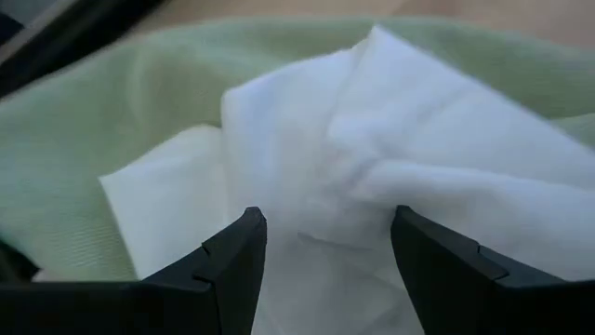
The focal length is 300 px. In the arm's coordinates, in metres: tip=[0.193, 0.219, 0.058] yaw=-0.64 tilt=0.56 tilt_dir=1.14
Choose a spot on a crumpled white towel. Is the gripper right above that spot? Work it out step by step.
Crumpled white towel: at (372, 158)
Where the gripper would land: (329, 223)
Gap right in the picture ≈ 0.017 m
Gap up in the picture ≈ 0.024 m
Picture right, in the arm's axes = (cos(yaw), sin(yaw)) = (cos(-0.64), sin(-0.64)) = (0.802, -0.597)
Picture up, in the arm's axes = (-sin(yaw), cos(yaw)) = (0.597, 0.802)
Move = gap right × picture right + gap up × picture up = 0.017 × (0.802, -0.597) + 0.024 × (0.597, 0.802) = (0.028, 0.009) m
Goal = tip + move = (0.193, 0.219) + (0.028, 0.009) = (0.221, 0.228) m
Length of the move = √(0.028² + 0.009²) = 0.029 m
Lined up (within 0.02 m)? 0.029 ≥ 0.02, so no
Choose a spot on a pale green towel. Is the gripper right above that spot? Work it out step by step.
Pale green towel: at (85, 158)
Where the gripper would land: (329, 223)
Gap right in the picture ≈ -0.135 m
Gap up in the picture ≈ 0.037 m
Picture right, in the arm's axes = (cos(yaw), sin(yaw)) = (cos(-0.64), sin(-0.64)) = (0.802, -0.597)
Picture up, in the arm's axes = (-sin(yaw), cos(yaw)) = (0.597, 0.802)
Move = gap right × picture right + gap up × picture up = -0.135 × (0.802, -0.597) + 0.037 × (0.597, 0.802) = (-0.086, 0.110) m
Goal = tip + move = (0.193, 0.219) + (-0.086, 0.110) = (0.107, 0.329) m
Length of the move = √((-0.086)² + 0.110²) = 0.140 m
Lined up (within 0.02 m)? 0.140 ≥ 0.02, so no
